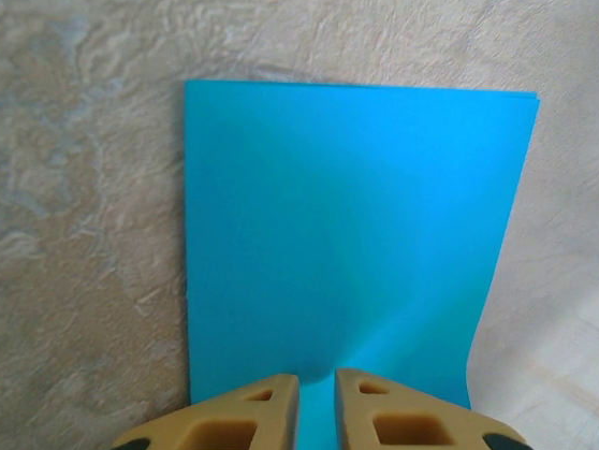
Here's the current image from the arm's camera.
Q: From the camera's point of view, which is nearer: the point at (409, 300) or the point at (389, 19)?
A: The point at (389, 19)
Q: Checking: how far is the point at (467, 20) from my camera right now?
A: 86 mm
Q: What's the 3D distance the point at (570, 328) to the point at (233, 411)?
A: 195 mm
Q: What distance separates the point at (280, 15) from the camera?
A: 62 mm
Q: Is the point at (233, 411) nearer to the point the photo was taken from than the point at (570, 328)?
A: Yes
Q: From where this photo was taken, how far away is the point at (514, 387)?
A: 182 mm
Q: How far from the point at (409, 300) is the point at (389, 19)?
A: 65 mm
